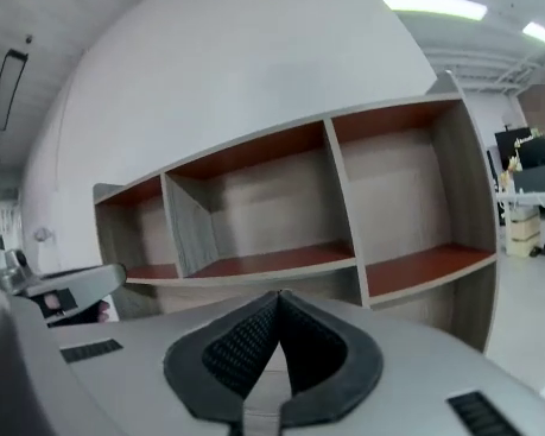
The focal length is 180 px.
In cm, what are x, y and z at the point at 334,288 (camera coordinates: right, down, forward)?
(13.4, 15.5, 37.1)

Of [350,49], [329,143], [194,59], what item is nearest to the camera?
[329,143]

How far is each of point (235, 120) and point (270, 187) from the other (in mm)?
194

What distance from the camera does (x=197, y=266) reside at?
0.359 m

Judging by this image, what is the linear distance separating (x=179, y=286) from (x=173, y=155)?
37.4 centimetres

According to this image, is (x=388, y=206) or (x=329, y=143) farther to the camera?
(x=388, y=206)

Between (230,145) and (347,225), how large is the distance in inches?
8.73

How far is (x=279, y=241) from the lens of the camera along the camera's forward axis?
1.316 ft

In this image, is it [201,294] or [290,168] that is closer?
[290,168]

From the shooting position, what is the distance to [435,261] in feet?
0.851

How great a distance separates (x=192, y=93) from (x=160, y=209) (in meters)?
0.355

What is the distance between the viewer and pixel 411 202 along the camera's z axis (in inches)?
12.75

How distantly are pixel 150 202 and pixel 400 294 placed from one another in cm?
63.6

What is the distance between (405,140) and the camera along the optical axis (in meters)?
0.314

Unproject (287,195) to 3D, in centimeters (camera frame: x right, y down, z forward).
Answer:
(3.4, -4.9, 39.0)

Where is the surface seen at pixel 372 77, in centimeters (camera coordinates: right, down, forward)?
(23.9, -33.4, 32.2)

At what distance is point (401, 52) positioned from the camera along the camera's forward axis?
0.961ft

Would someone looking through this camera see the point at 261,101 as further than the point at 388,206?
Yes

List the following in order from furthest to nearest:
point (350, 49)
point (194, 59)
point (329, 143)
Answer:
point (194, 59) → point (350, 49) → point (329, 143)

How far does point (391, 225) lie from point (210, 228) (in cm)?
41.1

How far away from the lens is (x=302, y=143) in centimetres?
31.7

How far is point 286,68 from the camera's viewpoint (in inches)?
14.51

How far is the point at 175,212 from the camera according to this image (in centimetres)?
32.6
